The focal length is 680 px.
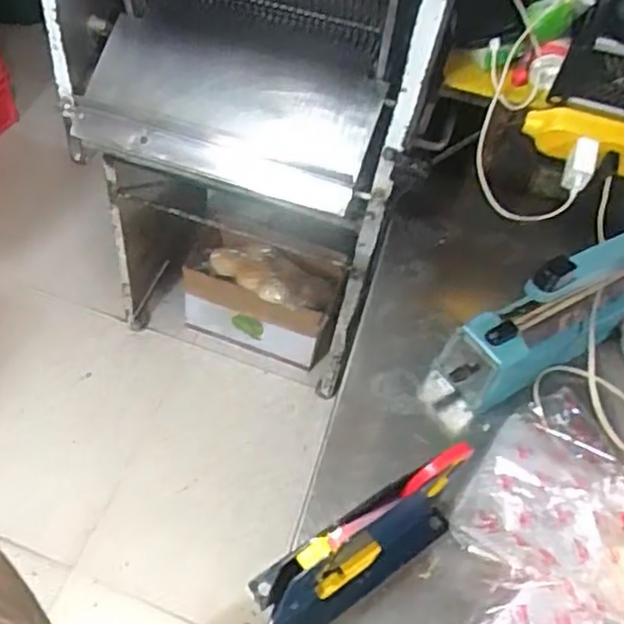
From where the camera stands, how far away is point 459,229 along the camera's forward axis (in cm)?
99.4

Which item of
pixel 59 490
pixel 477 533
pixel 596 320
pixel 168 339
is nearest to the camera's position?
pixel 477 533

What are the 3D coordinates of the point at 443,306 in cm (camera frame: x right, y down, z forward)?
(16.4, -0.9, 90.2)

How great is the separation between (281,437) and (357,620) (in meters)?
0.84

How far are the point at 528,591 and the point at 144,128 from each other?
78.1 cm

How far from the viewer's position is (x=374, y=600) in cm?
67.8

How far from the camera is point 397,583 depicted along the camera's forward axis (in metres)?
0.69

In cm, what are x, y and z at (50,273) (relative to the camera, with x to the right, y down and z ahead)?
(-69.1, -10.1, 173.1)

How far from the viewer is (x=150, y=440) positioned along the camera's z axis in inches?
58.87

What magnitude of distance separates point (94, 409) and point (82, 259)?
1.446 ft

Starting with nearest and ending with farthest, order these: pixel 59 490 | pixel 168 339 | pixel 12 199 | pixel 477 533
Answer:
pixel 477 533
pixel 59 490
pixel 168 339
pixel 12 199

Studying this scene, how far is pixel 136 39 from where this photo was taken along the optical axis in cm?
103.2

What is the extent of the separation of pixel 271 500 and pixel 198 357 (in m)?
0.40

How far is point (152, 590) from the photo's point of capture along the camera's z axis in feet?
4.32

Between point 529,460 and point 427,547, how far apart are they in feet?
0.48

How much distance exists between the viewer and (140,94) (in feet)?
3.43

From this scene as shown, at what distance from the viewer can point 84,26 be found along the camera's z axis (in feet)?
3.47

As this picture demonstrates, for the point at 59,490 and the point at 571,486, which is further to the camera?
the point at 59,490

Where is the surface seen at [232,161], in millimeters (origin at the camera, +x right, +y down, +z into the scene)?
(-118, -222, 988)

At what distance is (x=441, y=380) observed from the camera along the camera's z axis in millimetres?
840

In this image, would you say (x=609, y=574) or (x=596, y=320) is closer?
(x=609, y=574)

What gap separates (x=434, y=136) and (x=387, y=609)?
0.65 metres
